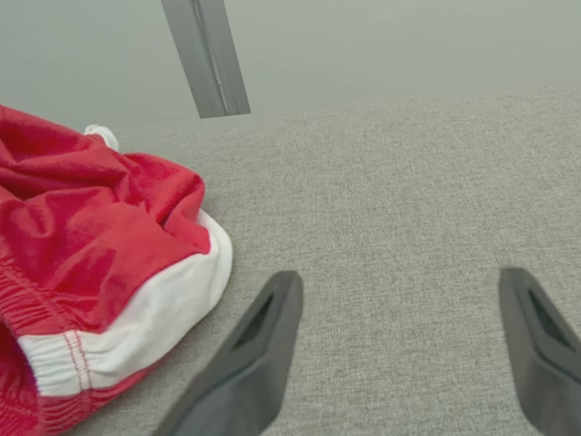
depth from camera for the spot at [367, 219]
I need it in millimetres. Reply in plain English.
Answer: The depth of the spot at [367, 219] is 266 mm.
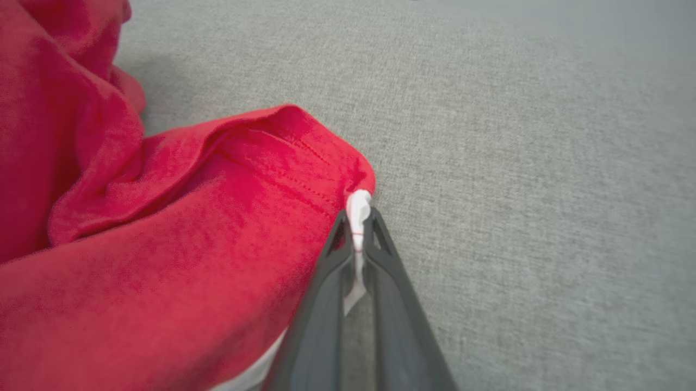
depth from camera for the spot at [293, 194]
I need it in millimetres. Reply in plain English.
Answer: The depth of the spot at [293, 194] is 110 mm.
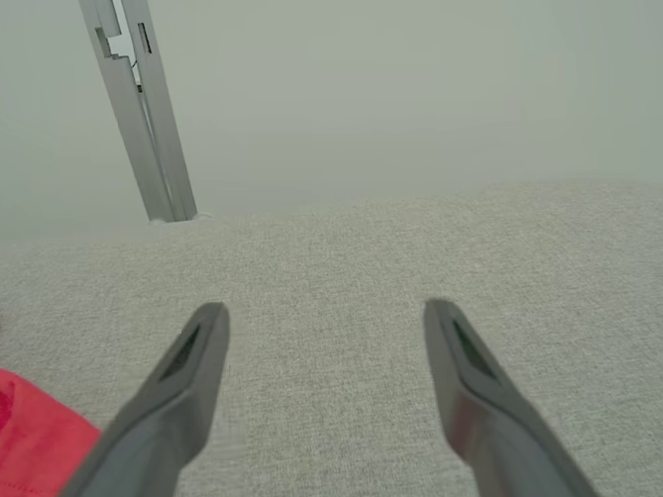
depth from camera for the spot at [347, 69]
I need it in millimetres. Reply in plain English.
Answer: The depth of the spot at [347, 69] is 665 mm.
